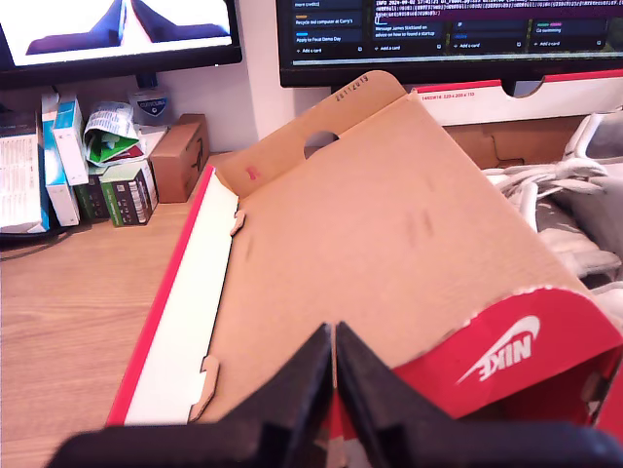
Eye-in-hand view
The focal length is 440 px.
Operator: Going by depth from the camera, is the red shoebox at column 389, row 244 the nearer one relative to the surface at column 71, row 51? (Y/N)
Robot: Y
Operator: is the camera less than 60 cm away from the surface at column 85, row 279
(Y/N)
Robot: Y
Operator: camera to the surface at column 301, row 182 distance pls
Measure in cm.
Robot: 39.6 cm
Operator: Check whether the surface at column 49, row 209 lies at a greater depth than the surface at column 352, row 275. (Y/N)
Robot: Y
Operator: Are the camera and the surface at column 505, row 239 separated by more than 40 cm? (Y/N)
Robot: N
Operator: If I'm looking through this camera, how far away is the surface at column 472, row 293 (cm)?
Robot: 18.0 cm
Operator: Based on this photo, what's the distance between the surface at column 505, row 239 and the red shoebox at column 389, row 244 (cm)?
Robot: 6.5 cm
